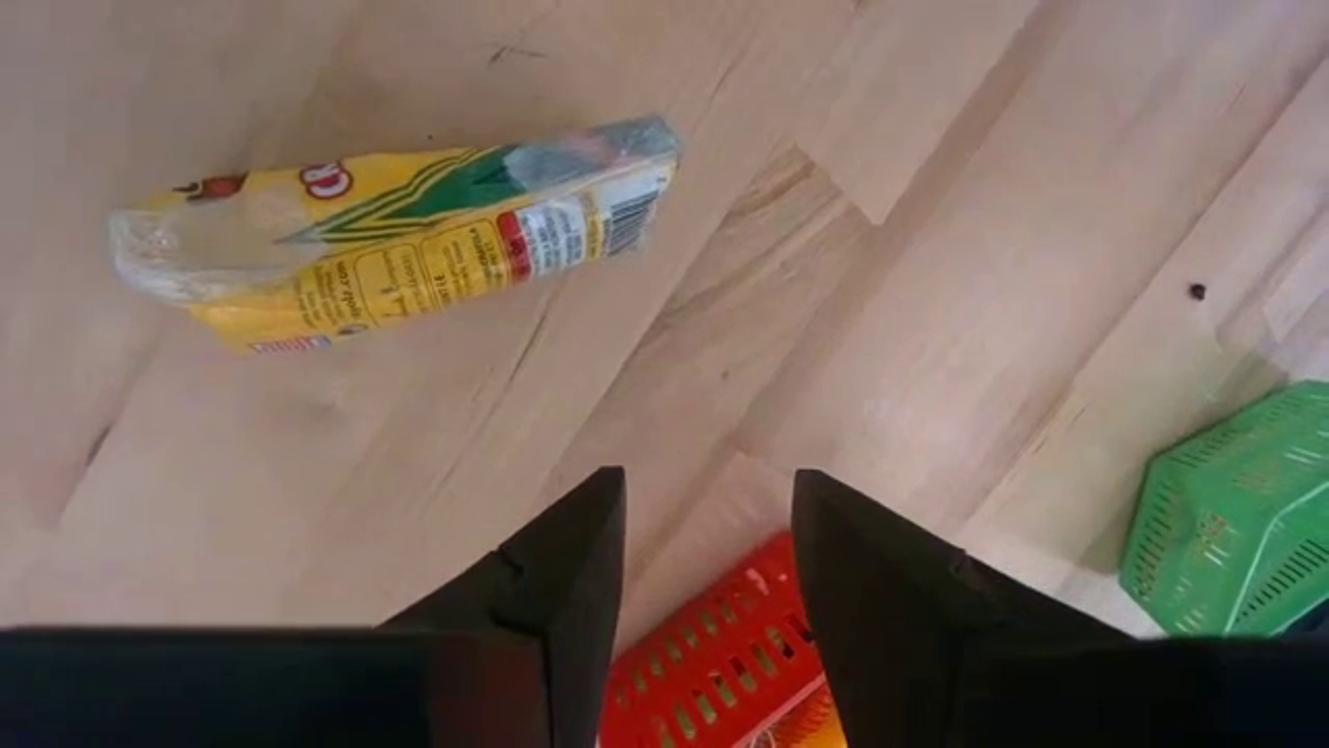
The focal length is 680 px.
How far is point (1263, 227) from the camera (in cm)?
29.3
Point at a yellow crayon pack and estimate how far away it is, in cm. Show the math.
Pixel: (395, 219)
Opposite edges: (126, 280), (654, 207)
Size in pixels = sqrt((654 - 126)**2 + (280 - 207)**2) = 533 px
Physical size ~ 9.1 cm
Distance from the camera = focal length * physical size / size in pixels = 680 * 9.1 / 533 = 11.6 cm
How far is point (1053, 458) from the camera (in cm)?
29.5
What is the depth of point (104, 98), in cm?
11.6
